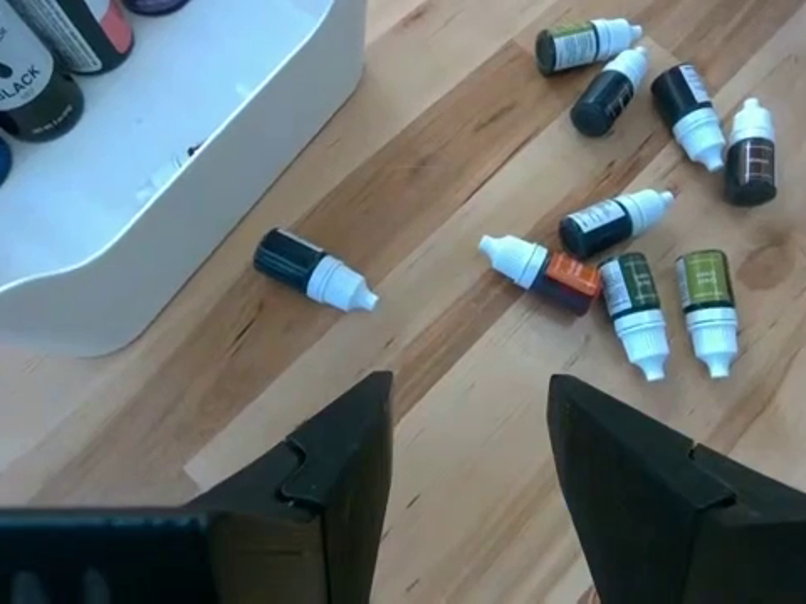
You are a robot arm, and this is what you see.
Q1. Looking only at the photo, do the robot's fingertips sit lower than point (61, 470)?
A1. No.

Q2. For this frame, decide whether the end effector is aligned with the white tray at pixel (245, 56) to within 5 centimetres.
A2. No

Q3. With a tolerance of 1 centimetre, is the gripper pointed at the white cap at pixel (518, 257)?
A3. No

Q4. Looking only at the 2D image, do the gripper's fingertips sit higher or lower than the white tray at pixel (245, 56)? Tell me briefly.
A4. In the 2D image, the gripper's fingertips appear lower than the white tray at pixel (245, 56).

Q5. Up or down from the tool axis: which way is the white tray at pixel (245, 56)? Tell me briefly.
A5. Shift up.

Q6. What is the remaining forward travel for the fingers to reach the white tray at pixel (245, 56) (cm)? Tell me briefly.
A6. 17.2 centimetres or so.

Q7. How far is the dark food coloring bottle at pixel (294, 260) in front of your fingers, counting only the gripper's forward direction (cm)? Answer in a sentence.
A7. The dark food coloring bottle at pixel (294, 260) is 10.6 centimetres ahead.

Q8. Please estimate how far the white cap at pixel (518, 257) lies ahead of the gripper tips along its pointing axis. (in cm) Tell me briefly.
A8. About 11.0 centimetres.

